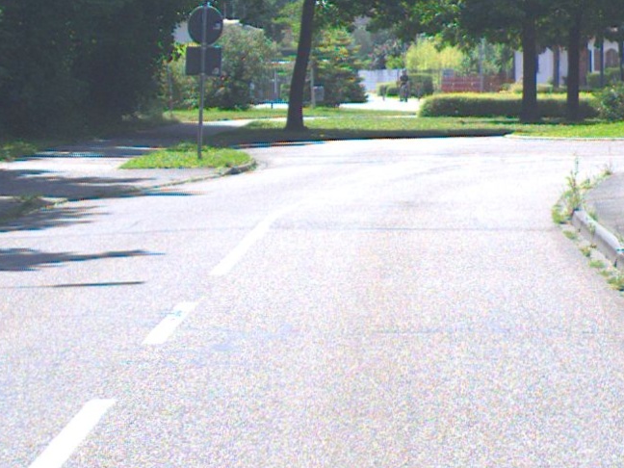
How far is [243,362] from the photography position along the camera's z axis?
16700 mm

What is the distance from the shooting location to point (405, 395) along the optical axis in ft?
49.5

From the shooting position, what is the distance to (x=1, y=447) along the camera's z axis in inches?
523

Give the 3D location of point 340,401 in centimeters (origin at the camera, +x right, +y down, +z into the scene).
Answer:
(13, 74, 1475)

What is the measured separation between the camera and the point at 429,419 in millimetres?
14243

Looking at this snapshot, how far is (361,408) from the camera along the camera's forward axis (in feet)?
47.9

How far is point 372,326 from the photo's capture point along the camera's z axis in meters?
18.8

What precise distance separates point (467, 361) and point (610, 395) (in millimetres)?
1736

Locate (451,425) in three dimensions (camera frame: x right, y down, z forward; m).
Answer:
(0.58, 0.80, 13.86)

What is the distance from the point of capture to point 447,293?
21846 millimetres

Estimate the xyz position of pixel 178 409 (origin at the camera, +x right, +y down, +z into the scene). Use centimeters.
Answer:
(-58, 76, 1448)

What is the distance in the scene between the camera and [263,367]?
16.4 meters

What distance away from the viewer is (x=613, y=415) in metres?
14.3
